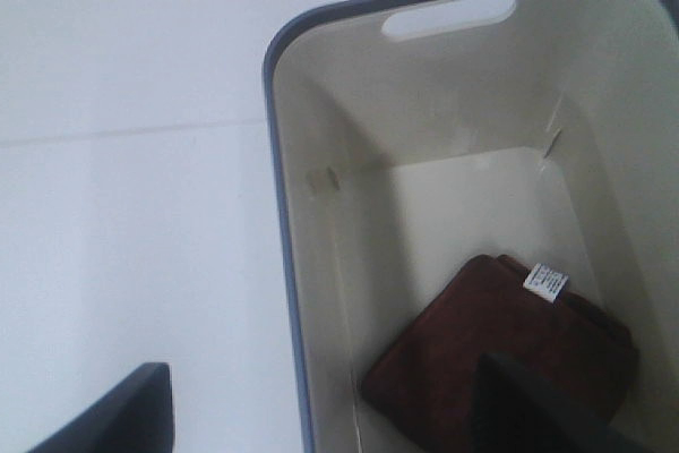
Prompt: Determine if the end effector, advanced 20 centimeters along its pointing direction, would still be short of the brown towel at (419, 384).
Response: yep

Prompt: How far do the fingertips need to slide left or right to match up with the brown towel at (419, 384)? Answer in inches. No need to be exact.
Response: 3 right

